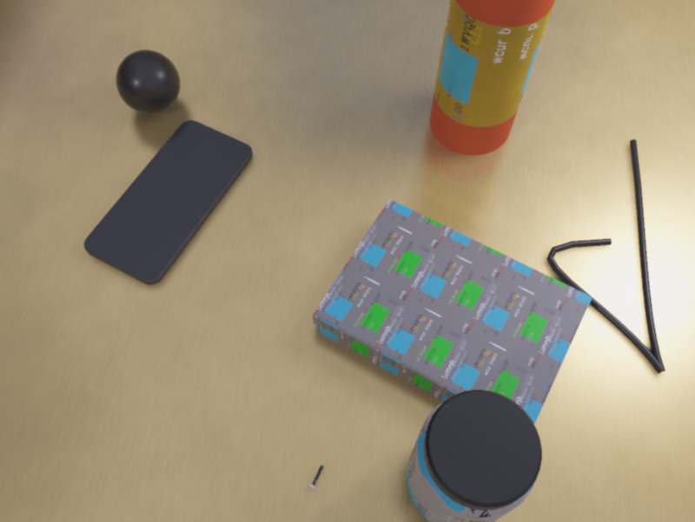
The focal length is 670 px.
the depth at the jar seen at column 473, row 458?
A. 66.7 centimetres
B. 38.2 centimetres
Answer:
B
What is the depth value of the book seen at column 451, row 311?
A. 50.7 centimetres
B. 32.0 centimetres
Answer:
A
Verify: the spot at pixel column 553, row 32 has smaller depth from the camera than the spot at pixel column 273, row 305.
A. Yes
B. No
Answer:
B
